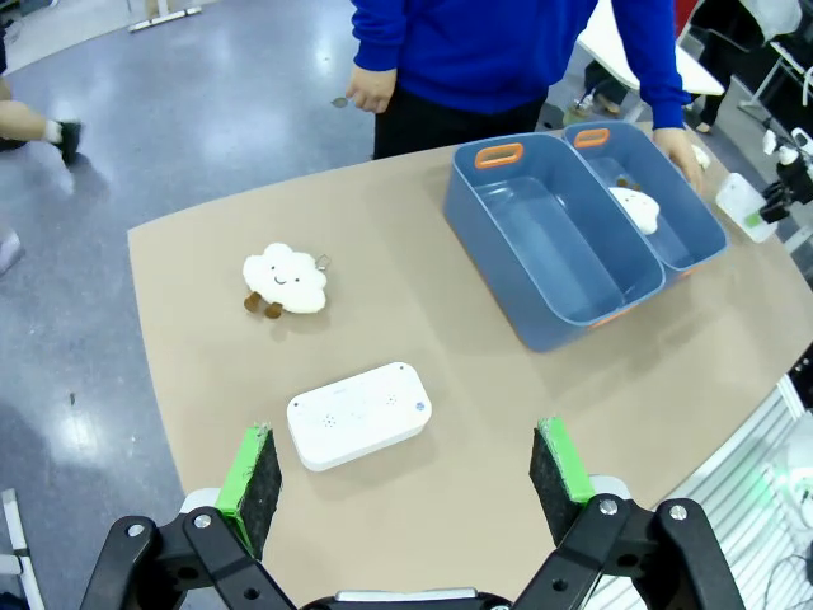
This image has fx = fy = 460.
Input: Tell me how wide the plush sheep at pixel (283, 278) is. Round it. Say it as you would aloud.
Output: Four inches.
